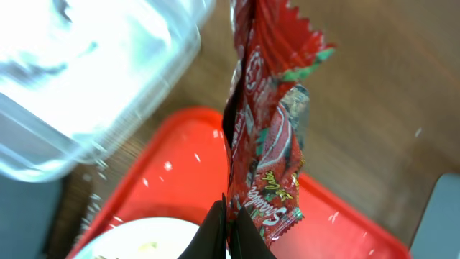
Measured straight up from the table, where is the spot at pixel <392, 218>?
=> approximately 0 mm
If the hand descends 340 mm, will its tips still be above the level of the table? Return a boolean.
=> false
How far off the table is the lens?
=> approximately 264 mm
